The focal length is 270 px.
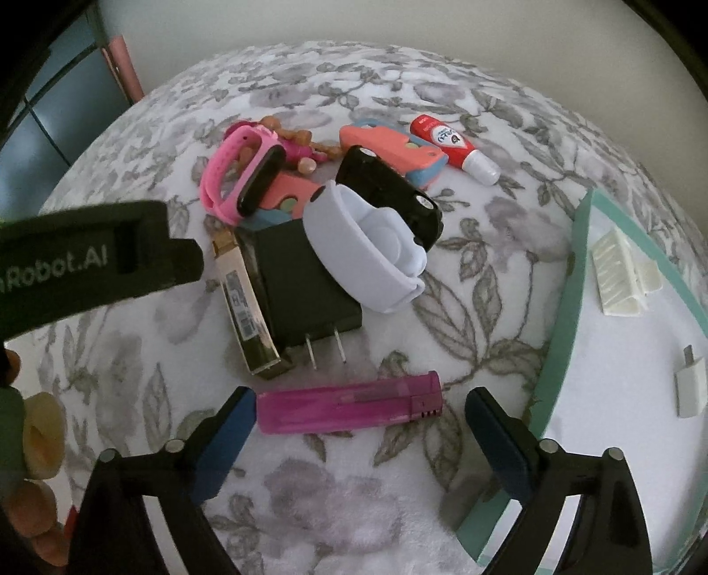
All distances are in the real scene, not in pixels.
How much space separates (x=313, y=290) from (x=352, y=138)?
0.388 feet

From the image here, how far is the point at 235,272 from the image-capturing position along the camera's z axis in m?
0.121

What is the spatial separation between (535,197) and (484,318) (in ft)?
0.379

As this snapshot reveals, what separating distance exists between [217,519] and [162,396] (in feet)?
0.244

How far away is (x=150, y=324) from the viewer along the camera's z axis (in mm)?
135

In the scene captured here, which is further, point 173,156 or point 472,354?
point 173,156

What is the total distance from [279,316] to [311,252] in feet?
0.099

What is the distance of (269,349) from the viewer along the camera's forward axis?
0.107m

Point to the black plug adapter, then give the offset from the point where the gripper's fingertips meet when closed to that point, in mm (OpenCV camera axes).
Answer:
(305, 292), offset (-23, -44, -20)

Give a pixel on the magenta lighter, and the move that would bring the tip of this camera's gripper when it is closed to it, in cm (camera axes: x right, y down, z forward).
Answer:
(349, 406), offset (-0.5, 0.2, -2.2)

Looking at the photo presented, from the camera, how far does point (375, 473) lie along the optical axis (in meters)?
0.106

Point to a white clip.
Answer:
[620,278]

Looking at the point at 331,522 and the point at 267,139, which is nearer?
the point at 331,522

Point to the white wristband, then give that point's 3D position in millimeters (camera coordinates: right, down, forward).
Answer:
(367,252), at (3, -21, 94)

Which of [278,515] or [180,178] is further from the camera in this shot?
[180,178]

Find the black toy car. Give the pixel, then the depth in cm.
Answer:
(389, 190), 12.6 cm

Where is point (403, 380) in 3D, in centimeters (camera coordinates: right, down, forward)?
(1.9, 2.9, 11.2)

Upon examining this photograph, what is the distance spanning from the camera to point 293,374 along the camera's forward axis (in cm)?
12.3

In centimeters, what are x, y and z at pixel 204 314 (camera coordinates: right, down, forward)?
(-8.6, 0.1, 13.6)

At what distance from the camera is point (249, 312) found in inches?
4.45

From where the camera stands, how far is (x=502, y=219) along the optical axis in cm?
15.1

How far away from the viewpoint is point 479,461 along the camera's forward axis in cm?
10.5
